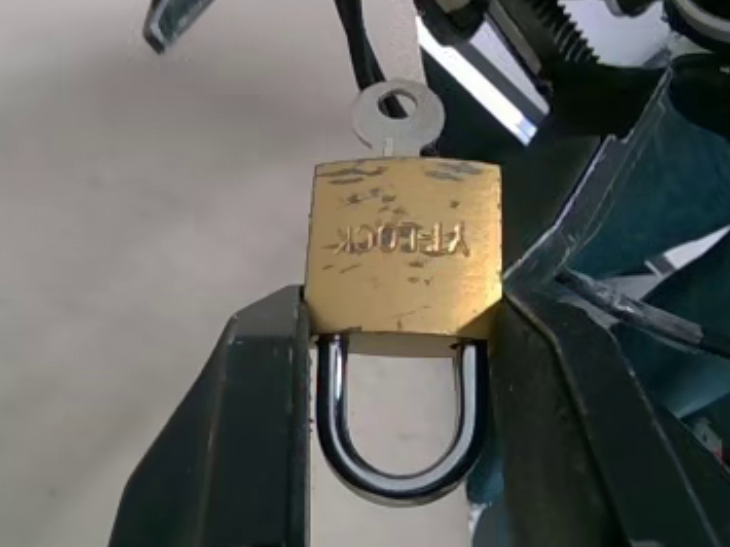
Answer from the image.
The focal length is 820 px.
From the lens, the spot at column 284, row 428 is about 7.0 cm away.
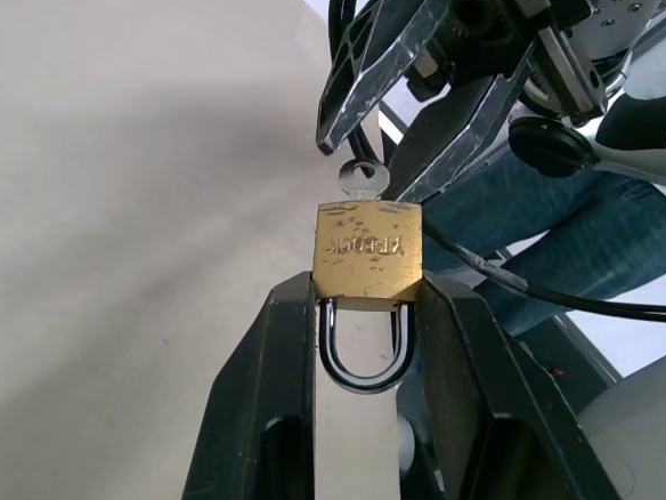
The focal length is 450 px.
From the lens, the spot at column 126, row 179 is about 19.3 cm away.
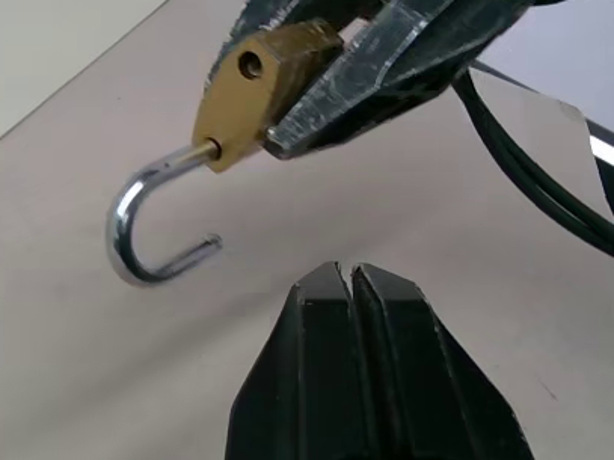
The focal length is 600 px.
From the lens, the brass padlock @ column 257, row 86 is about 10.0 cm away.
